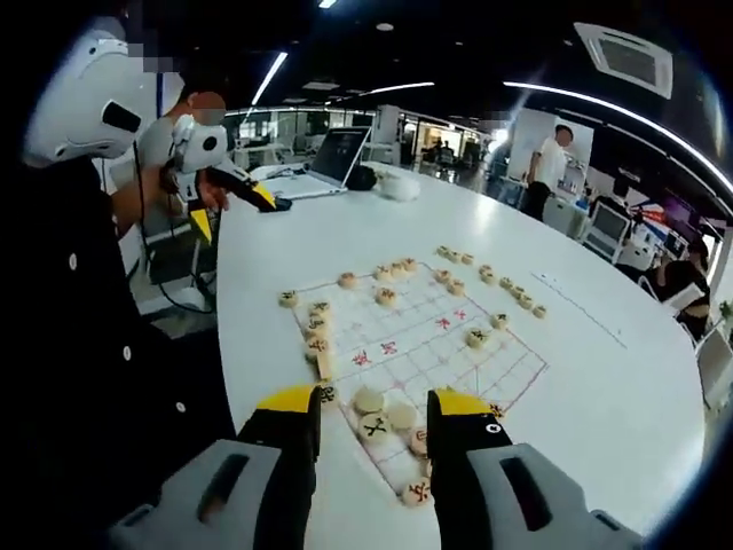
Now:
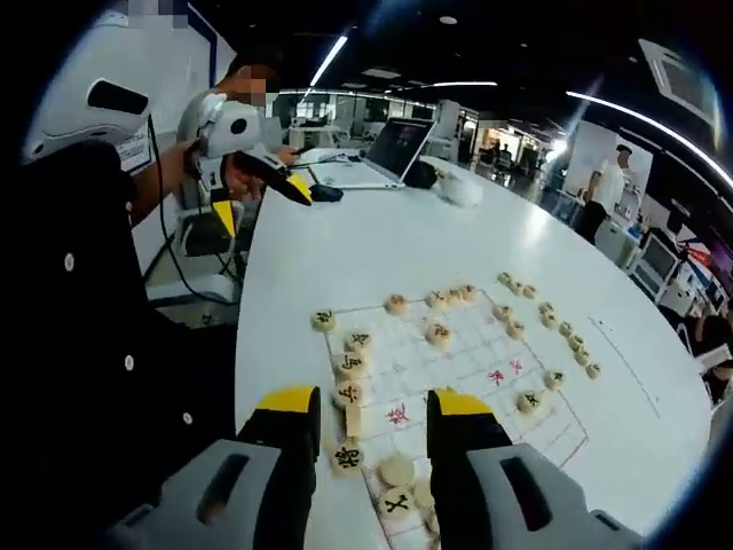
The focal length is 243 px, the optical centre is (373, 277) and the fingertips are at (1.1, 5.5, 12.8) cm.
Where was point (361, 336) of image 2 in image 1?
[321, 304]
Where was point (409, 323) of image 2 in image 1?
[360, 292]
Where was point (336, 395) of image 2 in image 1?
[307, 351]
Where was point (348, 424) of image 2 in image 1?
[321, 369]
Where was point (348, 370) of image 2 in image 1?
[314, 329]
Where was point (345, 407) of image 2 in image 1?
[316, 357]
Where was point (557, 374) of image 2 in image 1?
[500, 315]
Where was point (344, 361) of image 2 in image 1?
[309, 323]
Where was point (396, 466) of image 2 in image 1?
[367, 397]
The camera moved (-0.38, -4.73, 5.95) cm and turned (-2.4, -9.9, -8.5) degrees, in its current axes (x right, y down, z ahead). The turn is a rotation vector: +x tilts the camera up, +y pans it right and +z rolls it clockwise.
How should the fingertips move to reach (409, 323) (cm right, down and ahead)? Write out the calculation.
Match in image 1: (360, 292)
Lens distortion: small
Corrected for the turn = (360, 292) rotated by (2.4, 9.9, 8.5) degrees = (401, 283)
Shift in y = 283 − 323 = -40 px
Pixels from centre = 283 − 277 = 6 px
Depth = (focal length × move down − pixels from centre × move ahead) / shift = (243 × (-4.73) − 6 × 5.95) / (-40) = (-1149.39 − 35.7) / (-40) = -1185.09 / (-40) = 29.6 cm
Right of the camera ≈ 4.5 cm
Down from the camera ≈ 5.8 cm
From the fingertips = (right, down, depth) − fingertips = (4.5, 5.8, 29.6) − (1.1, 5.5, 12.8) = (3.4, 0.3, 16.8) cm
Would closing now pinch that exact spot? no
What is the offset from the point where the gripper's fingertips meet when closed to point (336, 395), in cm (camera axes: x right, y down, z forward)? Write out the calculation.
Match in image 1: (307, 351)
Lens distortion: too large to triangulate
Estimated depth ≈ 19.1 cm
Right of the camera ≈ -3.2 cm
Down from the camera ≈ 10.3 cm
From the fingertips = (right, down, depth) − fingertips = (-3.2, 10.3, 19.1) − (1.1, 5.5, 12.8) = (-4.3, 4.8, 6.3) cm
Would closing now pinch that exact spot? no
